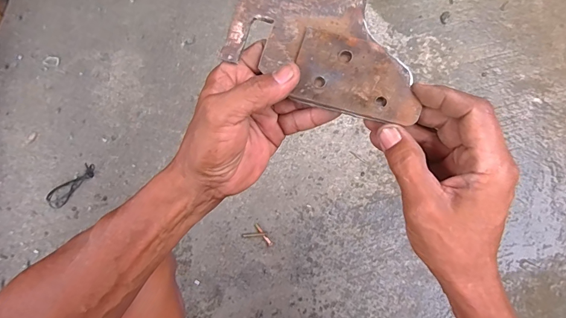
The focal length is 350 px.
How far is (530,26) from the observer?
832mm

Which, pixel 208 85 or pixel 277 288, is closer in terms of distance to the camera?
pixel 208 85

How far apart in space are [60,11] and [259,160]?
865mm

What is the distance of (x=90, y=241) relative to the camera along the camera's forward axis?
282 mm

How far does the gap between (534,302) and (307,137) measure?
548 millimetres

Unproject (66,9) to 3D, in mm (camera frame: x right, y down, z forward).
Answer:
(-536, -371, 871)

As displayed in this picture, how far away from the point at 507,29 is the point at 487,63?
0.110 metres

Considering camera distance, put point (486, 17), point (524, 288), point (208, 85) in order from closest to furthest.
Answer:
point (208, 85) → point (524, 288) → point (486, 17)

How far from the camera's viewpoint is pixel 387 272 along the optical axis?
0.677 m

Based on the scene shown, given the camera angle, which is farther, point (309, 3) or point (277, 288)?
point (277, 288)

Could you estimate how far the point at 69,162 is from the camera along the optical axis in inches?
29.42

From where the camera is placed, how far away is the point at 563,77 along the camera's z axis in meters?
0.793

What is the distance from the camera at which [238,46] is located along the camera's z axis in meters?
0.272

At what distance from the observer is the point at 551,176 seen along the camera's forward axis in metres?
0.724

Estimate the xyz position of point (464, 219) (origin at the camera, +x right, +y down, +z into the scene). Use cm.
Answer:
(11.7, 3.9, 22.3)

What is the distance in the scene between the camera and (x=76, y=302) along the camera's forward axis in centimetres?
28.1

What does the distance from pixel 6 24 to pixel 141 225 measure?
0.908m

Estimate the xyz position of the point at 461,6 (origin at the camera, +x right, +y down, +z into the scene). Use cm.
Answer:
(44.3, -37.6, 85.4)

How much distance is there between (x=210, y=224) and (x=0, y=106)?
557 mm

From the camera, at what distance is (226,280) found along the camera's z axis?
0.680 meters

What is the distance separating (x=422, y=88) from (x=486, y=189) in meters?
0.079

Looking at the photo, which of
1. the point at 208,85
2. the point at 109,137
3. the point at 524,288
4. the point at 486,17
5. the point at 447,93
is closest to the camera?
the point at 447,93
